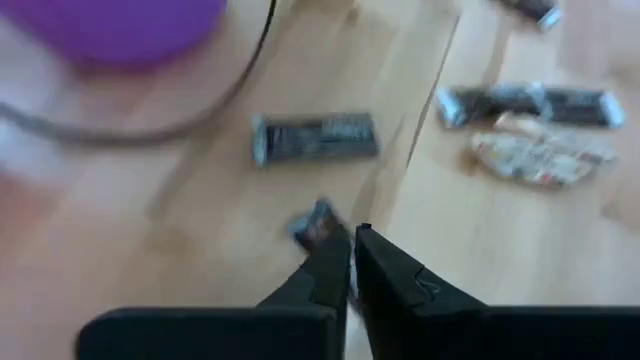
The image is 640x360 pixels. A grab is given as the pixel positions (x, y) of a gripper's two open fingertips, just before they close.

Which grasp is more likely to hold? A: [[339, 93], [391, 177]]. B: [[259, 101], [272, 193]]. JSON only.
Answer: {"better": "A", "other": "slips"}

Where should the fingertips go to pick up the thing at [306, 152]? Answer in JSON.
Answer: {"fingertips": [[245, 137], [384, 146]]}

